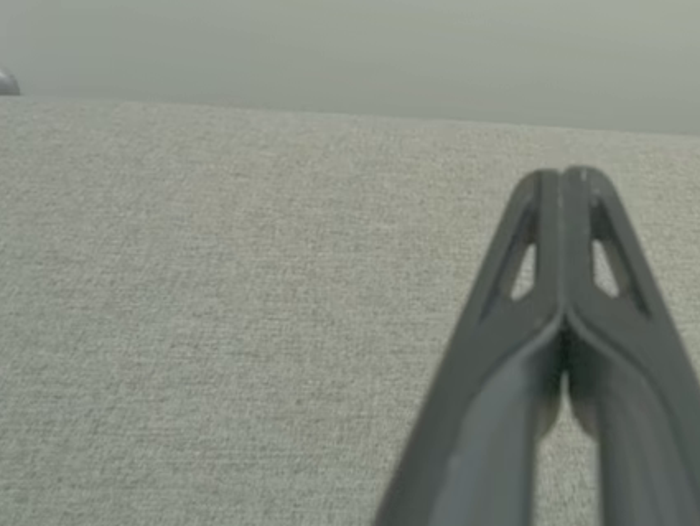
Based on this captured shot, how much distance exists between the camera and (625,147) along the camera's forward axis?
44.7 centimetres

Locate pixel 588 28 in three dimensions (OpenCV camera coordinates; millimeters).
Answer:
(200, -198, 646)

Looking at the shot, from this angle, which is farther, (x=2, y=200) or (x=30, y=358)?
(x=2, y=200)

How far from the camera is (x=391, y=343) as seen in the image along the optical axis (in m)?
0.31

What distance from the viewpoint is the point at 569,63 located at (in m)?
0.67

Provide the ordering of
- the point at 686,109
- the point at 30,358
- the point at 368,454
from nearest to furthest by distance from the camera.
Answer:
1. the point at 368,454
2. the point at 30,358
3. the point at 686,109

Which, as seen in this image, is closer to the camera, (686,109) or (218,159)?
(218,159)

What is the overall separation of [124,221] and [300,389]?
12.9cm

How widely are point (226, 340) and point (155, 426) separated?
41mm

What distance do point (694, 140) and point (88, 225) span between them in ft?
1.09

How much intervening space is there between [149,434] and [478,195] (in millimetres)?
182

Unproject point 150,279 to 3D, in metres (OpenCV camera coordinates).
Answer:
(-0.075, 0.005, 0.341)

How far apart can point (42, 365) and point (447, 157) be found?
0.21 meters

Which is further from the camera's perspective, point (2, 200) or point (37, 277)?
point (2, 200)

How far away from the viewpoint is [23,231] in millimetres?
371

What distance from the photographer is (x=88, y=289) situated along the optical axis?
1.110 ft

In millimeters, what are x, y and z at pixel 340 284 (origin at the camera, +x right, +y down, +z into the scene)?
(-3, 8, 335)

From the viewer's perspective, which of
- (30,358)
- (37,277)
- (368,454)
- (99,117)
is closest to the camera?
(368,454)

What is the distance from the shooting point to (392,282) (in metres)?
0.33

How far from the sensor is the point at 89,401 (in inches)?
11.55

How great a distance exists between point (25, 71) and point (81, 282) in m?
0.50

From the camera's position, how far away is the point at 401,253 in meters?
0.35

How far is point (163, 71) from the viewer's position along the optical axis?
74.6 cm
